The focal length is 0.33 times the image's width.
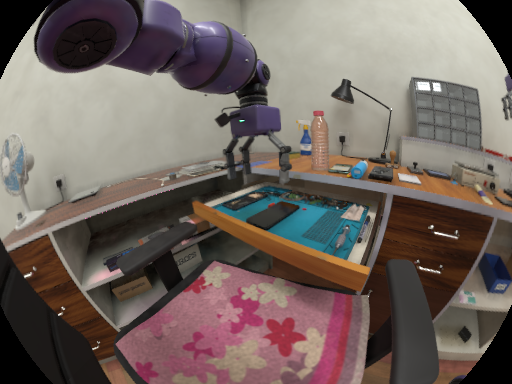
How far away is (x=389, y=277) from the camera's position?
231 mm

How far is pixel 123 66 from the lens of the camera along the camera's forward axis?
0.350ft

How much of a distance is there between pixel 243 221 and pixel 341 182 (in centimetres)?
30.9

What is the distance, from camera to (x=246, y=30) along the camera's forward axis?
3.509 feet

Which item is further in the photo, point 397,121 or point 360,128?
point 360,128

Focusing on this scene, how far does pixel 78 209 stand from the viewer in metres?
0.351

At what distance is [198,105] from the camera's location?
1.036 meters

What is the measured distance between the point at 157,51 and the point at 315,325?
53.4 centimetres

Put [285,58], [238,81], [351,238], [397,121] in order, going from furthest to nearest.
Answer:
1. [285,58]
2. [397,121]
3. [351,238]
4. [238,81]

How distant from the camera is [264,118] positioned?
1.018 ft

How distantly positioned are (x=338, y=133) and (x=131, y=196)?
1094 mm

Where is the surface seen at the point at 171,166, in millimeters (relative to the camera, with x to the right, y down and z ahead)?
(-549, -166, 992)

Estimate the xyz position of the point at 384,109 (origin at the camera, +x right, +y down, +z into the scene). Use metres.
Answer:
(0.720, -0.463, 0.670)

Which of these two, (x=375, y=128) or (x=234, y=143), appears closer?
(x=234, y=143)

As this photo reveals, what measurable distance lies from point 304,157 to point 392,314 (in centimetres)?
85.1

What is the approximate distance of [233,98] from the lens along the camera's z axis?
1.233 m

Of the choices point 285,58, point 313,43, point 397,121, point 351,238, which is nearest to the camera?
point 351,238

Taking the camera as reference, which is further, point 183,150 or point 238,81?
point 183,150

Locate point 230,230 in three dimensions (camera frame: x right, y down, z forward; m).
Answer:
(-0.070, 0.106, 0.451)

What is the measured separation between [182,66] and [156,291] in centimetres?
86.9

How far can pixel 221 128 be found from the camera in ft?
3.988

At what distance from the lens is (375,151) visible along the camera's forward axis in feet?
2.591

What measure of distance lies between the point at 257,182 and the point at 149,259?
1.925 ft
